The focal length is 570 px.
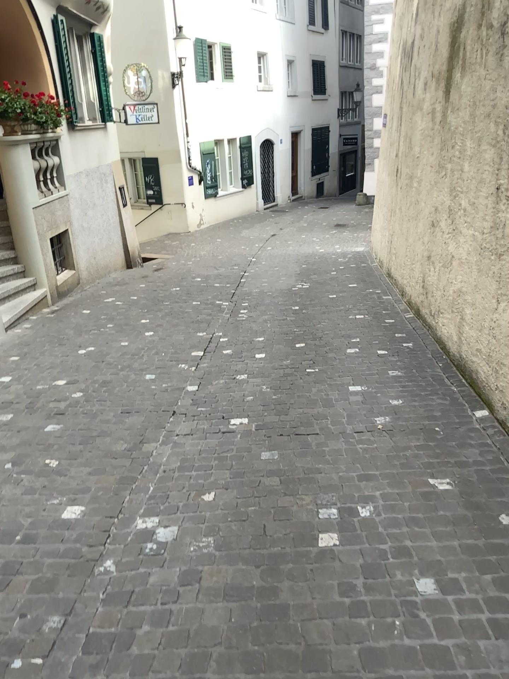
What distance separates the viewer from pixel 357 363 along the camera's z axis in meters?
4.90

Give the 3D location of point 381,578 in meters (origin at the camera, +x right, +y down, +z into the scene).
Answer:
(0.50, 0.96, 2.20)

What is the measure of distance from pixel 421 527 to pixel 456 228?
108 inches

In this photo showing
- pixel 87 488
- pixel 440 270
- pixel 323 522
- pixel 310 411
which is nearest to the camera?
pixel 323 522

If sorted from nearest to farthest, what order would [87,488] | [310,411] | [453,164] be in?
[87,488] → [310,411] → [453,164]

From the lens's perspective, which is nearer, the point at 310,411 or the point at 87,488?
the point at 87,488

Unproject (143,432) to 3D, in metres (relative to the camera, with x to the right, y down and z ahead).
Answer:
(-0.74, 0.67, 3.81)

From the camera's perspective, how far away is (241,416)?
396 cm

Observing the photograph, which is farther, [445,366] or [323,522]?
[445,366]

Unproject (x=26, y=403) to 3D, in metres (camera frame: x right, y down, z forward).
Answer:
(-1.77, 0.55, 4.42)

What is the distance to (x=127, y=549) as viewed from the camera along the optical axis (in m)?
2.53

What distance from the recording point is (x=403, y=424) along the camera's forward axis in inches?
143

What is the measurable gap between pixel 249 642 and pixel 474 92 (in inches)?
151

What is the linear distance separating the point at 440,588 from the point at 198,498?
126cm

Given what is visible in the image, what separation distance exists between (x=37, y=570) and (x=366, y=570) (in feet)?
4.52

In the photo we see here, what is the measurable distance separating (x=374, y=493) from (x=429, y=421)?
3.34 ft

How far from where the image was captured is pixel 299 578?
2242 mm

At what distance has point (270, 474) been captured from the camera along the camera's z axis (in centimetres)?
310

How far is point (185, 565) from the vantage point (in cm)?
238

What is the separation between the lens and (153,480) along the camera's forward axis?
315cm

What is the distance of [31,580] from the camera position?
2.34 m

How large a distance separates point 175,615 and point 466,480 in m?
1.62

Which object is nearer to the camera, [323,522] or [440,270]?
[323,522]
